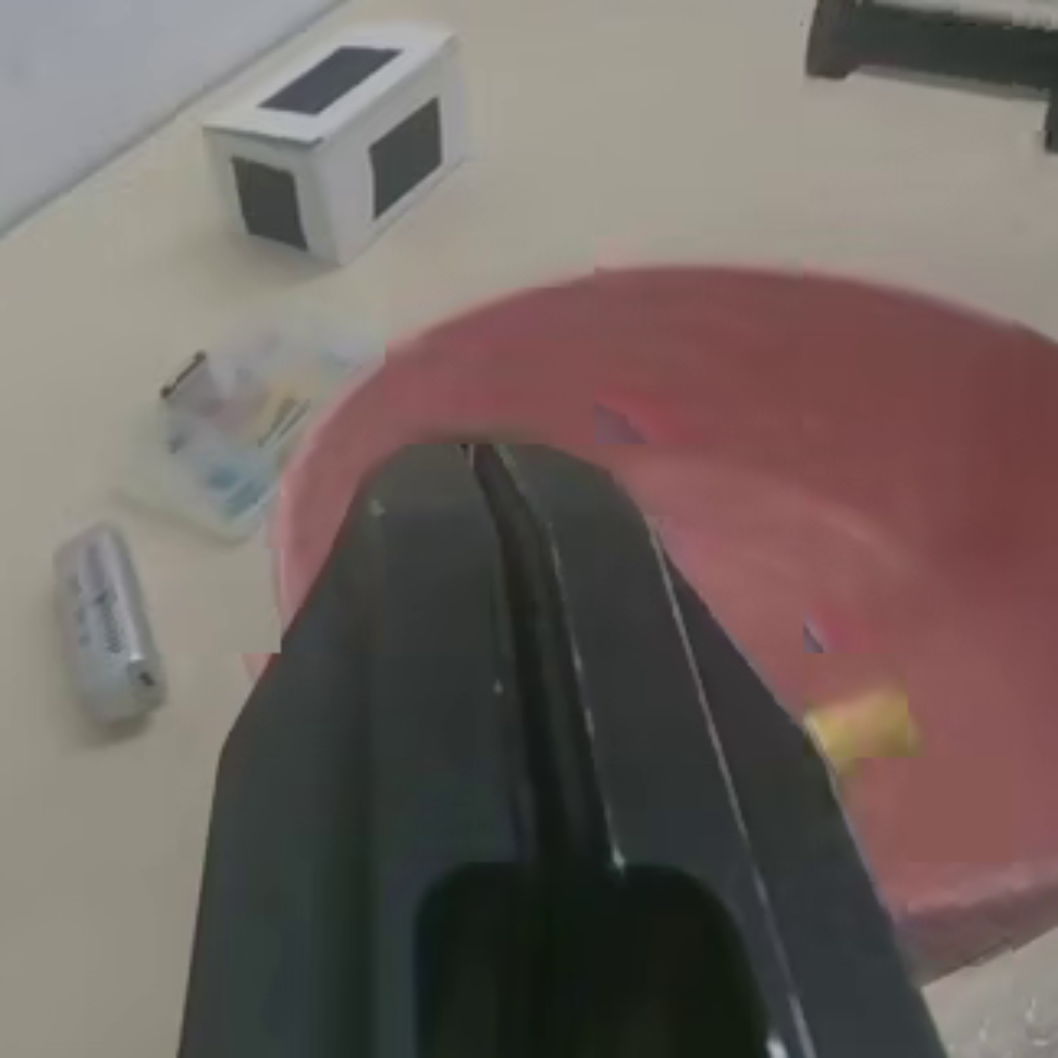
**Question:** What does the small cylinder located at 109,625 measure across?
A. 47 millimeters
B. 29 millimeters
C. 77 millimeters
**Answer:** B

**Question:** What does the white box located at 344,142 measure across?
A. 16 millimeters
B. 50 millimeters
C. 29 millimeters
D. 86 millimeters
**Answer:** D

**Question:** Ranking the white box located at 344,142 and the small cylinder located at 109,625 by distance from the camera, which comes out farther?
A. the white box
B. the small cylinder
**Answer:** A

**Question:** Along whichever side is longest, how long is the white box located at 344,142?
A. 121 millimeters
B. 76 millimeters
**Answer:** A

